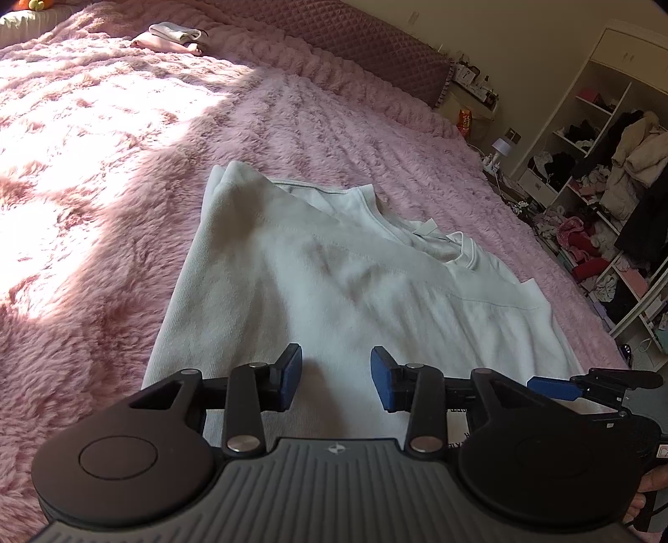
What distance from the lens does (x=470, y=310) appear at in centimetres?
30.9

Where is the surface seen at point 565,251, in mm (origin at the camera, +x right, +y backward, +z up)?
(1730, -1876, 203)

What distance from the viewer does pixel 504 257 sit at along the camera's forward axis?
0.499 m

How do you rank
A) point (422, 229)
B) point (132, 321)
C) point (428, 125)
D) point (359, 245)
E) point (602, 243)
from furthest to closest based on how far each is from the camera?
point (602, 243) > point (428, 125) > point (422, 229) > point (359, 245) > point (132, 321)

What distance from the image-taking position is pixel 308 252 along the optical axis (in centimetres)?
23.1

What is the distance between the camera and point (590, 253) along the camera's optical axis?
170.1 cm

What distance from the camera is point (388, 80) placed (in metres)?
1.563

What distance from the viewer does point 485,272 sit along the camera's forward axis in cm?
40.1

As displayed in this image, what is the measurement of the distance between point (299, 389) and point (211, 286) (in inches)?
2.76

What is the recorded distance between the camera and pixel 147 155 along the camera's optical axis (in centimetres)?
24.3

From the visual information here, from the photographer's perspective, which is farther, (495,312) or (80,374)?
(495,312)

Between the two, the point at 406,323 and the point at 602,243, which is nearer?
the point at 406,323

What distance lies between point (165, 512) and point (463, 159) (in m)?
1.420

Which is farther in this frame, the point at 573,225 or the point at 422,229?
the point at 573,225

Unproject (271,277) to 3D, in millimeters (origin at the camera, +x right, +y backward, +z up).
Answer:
(-39, -190, 0)

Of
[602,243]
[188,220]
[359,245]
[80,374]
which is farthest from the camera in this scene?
[602,243]

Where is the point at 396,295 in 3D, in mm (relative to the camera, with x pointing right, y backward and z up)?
(51, -256, -14)

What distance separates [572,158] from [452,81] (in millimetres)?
1415

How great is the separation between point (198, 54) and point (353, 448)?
3.814 ft

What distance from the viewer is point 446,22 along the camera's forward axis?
4.926 feet

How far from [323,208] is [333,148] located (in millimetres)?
233

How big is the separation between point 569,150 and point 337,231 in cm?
301.1

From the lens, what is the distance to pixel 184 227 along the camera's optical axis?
0.211 metres
